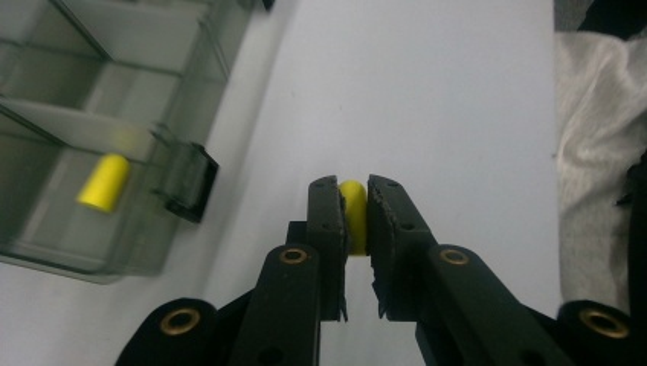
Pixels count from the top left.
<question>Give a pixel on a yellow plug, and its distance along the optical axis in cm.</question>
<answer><106, 183>, 13.8 centimeters</answer>
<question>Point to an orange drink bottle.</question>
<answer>I don't see an orange drink bottle.</answer>
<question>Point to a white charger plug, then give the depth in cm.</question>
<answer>I don't see a white charger plug.</answer>
